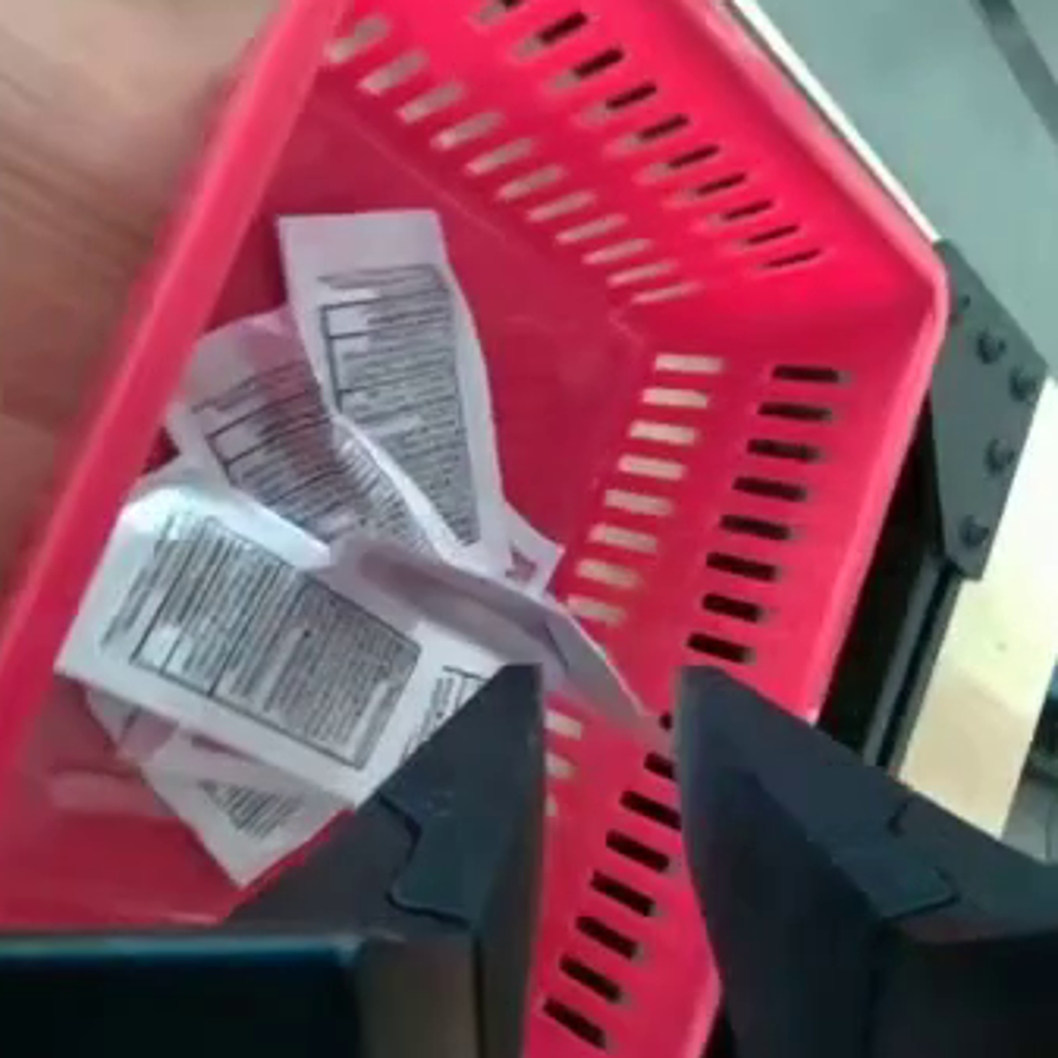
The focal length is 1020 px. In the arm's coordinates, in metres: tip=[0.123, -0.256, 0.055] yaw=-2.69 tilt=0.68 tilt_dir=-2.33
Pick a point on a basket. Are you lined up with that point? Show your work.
Basket: pixel (704, 287)
Going straight down, the gripper lands at: (348, 606)
Offset right in the image ~ 0.063 m
Offset up in the image ~ 0.052 m
Image right, in the arm's axes = (cos(yaw), sin(yaw)) = (cos(-2.69), sin(-2.69)) = (-0.900, -0.436)
Image up, in the arm's axes = (-sin(yaw), cos(yaw)) = (0.436, -0.900)
Move = offset right * image right + offset up * image up = 0.063 * (-0.900, -0.436) + 0.052 * (0.436, -0.900) = (-0.034, -0.074) m
Goal = tip + move = (0.123, -0.256) + (-0.034, -0.074) = (0.089, -0.330) m
Length of the move = sqrt((-0.034)**2 + (-0.074)**2) = 0.081 m
Lined up (within 0.02 m)? 0.081 >= 0.02, so no
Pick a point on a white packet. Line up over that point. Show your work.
White packet: pixel (375, 296)
Going straight down, the gripper lands at: (348, 606)
Offset right in the image ~ 0.005 m
Offset up in the image ~ 0.047 m
Image right, in the arm's axes = (cos(yaw), sin(yaw)) = (cos(-2.69), sin(-2.69)) = (-0.900, -0.436)
Image up, in the arm's axes = (-sin(yaw), cos(yaw)) = (0.436, -0.900)
Move = offset right * image right + offset up * image up = 0.005 * (-0.900, -0.436) + 0.047 * (0.436, -0.900) = (0.016, -0.044) m
Goal = tip + move = (0.123, -0.256) + (0.016, -0.044) = (0.139, -0.300) m
Length of the move = sqrt(0.016**2 + (-0.044)**2) = 0.047 m
Lined up before the move (within 0.02 m)? 0.047 >= 0.02, so no
